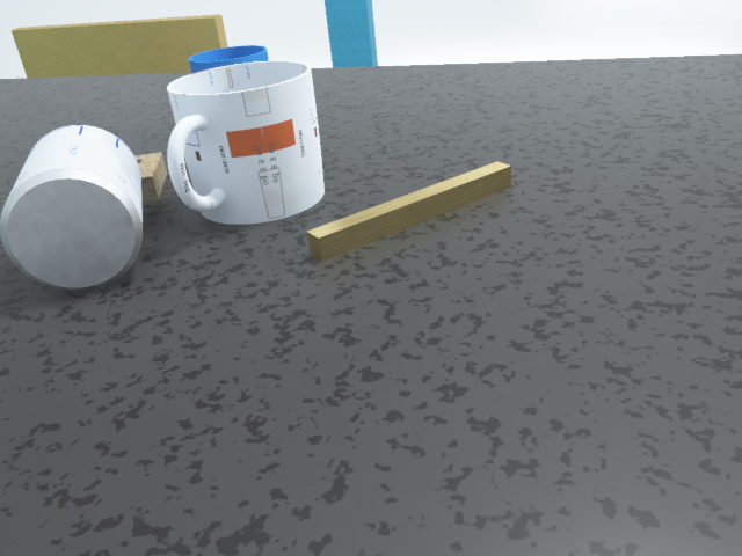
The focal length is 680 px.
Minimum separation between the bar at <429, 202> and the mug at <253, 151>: 2.4 inches
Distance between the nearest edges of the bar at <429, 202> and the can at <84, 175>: 3.7 inches
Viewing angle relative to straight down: 62°
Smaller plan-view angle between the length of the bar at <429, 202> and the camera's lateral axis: 35°
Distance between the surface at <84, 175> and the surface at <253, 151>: 4.3 inches
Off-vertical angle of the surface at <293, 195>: 3°
